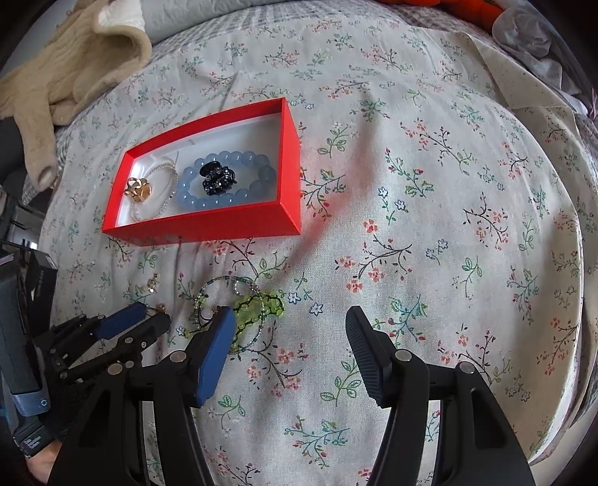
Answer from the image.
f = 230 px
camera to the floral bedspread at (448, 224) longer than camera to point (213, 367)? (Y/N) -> Y.
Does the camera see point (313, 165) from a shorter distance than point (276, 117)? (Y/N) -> N.
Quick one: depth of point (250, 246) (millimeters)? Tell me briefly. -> The camera is separated from point (250, 246) by 182 millimeters.
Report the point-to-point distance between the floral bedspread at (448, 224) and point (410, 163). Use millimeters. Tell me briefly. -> Straight-line distance, the floral bedspread at (448, 224) to point (410, 163): 64 millimeters.
